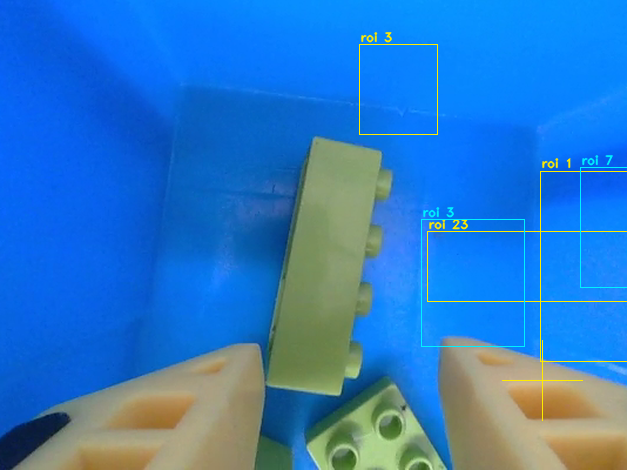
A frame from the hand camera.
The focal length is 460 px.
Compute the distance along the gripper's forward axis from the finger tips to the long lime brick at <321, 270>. Around 0.028 meters
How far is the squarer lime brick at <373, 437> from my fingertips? Around 0.057 meters
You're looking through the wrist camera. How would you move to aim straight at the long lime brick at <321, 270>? Left by 0.007 meters, then up by 0.002 meters
